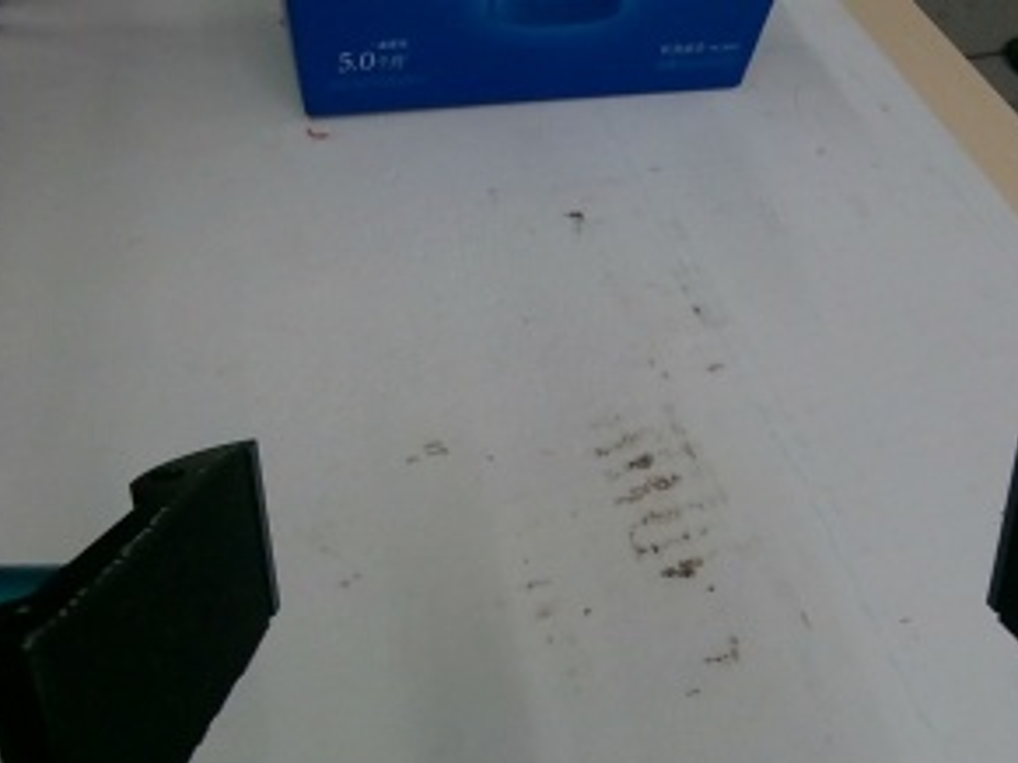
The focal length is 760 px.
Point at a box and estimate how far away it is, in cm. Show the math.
Pixel: (526, 47)
Opposite edges: (295, 59), (750, 59)
Size in the image = 750 - 295 = 455 px
True size: about 24.4 cm
Distance from the camera = focal length * true size / size in the image = 760 * 24.4 / 455 = 40.8 cm
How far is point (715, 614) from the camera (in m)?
0.27
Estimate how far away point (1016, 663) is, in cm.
27.7
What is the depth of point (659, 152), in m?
0.40
